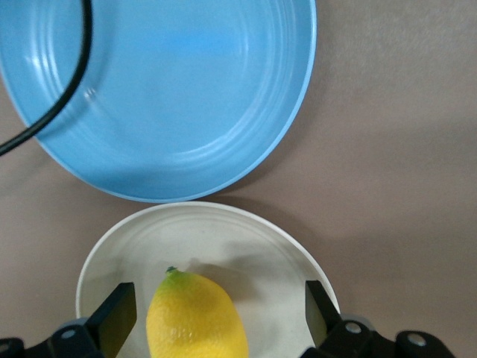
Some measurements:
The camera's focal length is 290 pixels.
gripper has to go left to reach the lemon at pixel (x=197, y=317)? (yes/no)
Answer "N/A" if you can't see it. yes
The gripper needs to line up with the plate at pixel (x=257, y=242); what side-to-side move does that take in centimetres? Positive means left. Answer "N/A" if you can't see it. -2.3
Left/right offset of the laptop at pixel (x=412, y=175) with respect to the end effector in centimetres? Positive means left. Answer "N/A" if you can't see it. N/A
